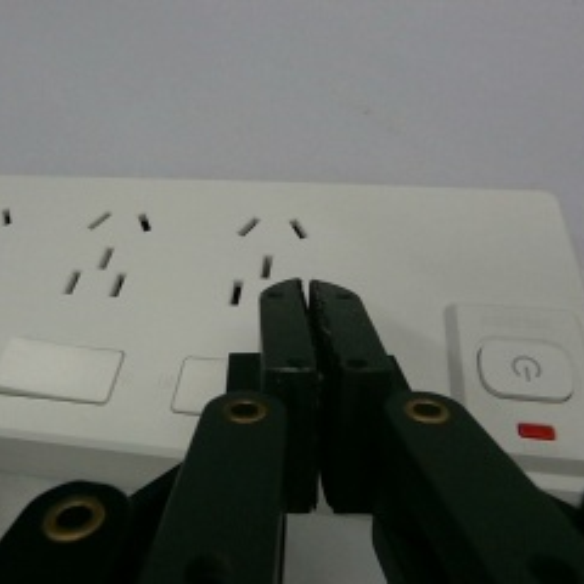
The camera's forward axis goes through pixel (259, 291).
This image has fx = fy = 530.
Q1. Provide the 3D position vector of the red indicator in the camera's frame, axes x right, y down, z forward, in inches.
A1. (2.0, 1.0, 3.9)

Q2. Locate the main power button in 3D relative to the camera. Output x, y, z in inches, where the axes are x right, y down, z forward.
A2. (2.2, 0.6, 4.3)

